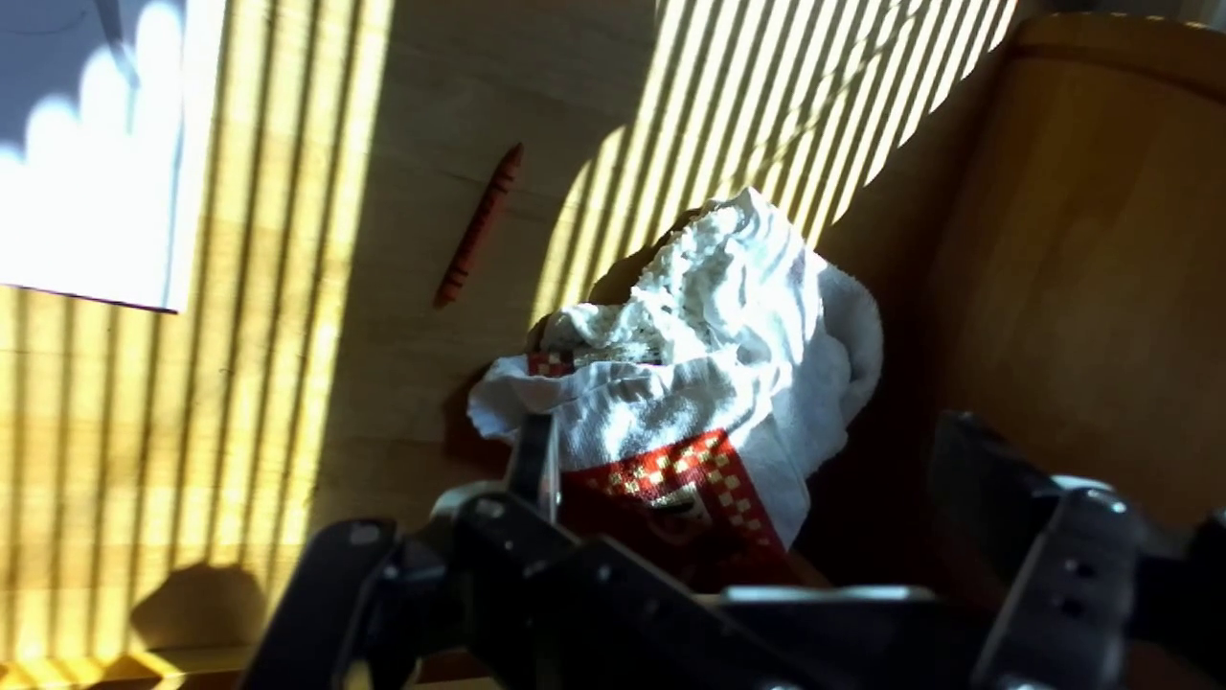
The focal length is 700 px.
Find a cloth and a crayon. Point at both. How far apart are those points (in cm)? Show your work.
Cloth: pixel (689, 383), depth ≈ 36.2 cm
Crayon: pixel (478, 227), depth ≈ 34.9 cm
Offset in the image plane ≈ 13.2 cm
Depth offset = 36.2 − 34.9 = 1.3 cm
Straight-line distance = √(offset in the image plane² + depth offset²) = √(13.2² + 1.3²) = 13.3 cm
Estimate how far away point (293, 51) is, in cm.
29.8
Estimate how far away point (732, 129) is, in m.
0.39
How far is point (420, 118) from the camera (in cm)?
32.6
